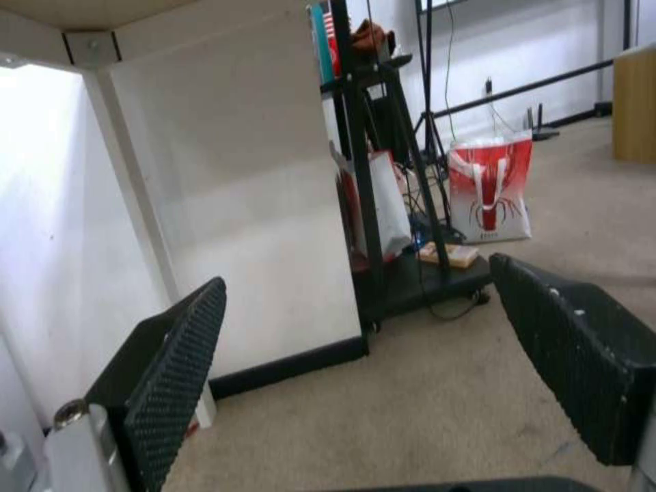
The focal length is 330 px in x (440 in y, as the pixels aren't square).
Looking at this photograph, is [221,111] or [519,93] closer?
[221,111]

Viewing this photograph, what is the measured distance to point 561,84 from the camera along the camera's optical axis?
2.83m

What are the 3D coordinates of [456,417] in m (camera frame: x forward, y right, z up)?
(0.676, 0.252, -0.249)

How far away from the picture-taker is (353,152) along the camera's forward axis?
92.7cm

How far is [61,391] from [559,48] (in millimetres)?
3599

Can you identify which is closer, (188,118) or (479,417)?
(479,417)

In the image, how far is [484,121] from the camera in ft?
9.40

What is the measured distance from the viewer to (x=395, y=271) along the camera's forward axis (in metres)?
1.12

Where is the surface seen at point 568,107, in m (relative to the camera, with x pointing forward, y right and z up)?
(2.882, 2.050, 0.950)

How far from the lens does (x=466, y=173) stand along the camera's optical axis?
128.5 cm

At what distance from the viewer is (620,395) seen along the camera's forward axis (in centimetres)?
6.8

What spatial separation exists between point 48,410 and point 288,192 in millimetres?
805

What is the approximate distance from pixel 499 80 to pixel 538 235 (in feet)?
6.41

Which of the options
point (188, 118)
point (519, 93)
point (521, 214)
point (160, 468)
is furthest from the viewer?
point (519, 93)

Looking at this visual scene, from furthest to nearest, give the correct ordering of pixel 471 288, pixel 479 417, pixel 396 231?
1. pixel 396 231
2. pixel 471 288
3. pixel 479 417

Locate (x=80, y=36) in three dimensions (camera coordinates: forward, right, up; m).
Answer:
(0.576, -0.440, 0.286)

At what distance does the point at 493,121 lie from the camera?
286.4 centimetres

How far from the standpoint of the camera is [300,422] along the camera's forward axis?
2.539 ft

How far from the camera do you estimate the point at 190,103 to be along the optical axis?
0.76 m

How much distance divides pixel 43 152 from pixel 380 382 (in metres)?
0.89

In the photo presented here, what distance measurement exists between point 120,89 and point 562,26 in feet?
10.81

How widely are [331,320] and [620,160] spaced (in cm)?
184.3

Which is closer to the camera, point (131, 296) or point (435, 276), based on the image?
point (131, 296)
